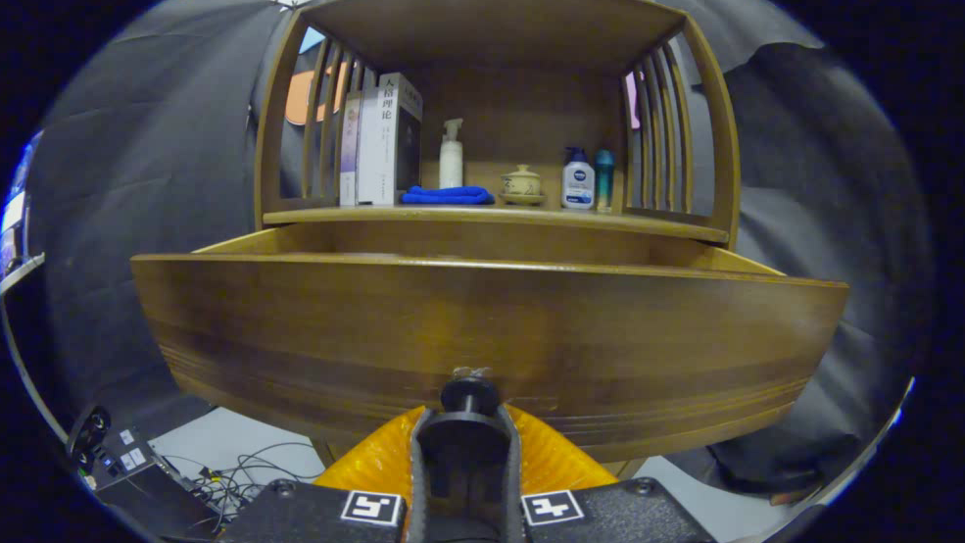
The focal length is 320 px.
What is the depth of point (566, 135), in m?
0.56
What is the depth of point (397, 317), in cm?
13.2
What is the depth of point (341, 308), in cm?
13.3
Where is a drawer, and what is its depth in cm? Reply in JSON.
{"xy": [642, 335], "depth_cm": 12.8}
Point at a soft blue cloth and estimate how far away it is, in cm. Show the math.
Position in the image: (455, 195)
Edges: (404, 194), (492, 196)
Size in the image = sqrt((492 - 404)**2 + (196 - 194)**2) = 88 px
Actual size ~ 14.2 cm
Distance from the camera = focal length * actual size / size in the image = 320 * 14.2 / 88 = 51.6 cm
